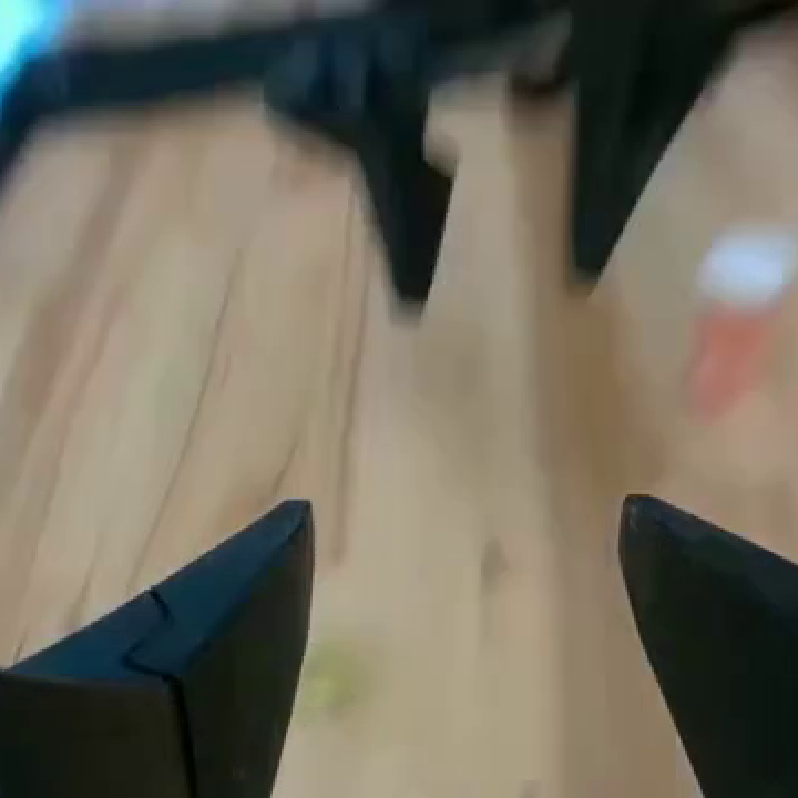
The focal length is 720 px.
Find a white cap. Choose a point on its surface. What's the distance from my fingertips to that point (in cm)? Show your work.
Where the fingertips would meet: at (466, 531), depth ≈ 11.0 cm
White cap: at (754, 256), depth ≈ 22.8 cm
Forward = object depth - fingertip depth = 22.8 - 11.0 = 11.8 cm
Right of the fingertips ≈ 10.3 cm
Down from the fingertips ≈ -6.7 cm
Total distance = √(forward² + right² + down²) = √(11.8² + 10.3² + (-6.7)²) = 17.0 cm
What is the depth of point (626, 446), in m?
0.267
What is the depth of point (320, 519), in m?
0.273
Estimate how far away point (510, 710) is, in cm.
22.1
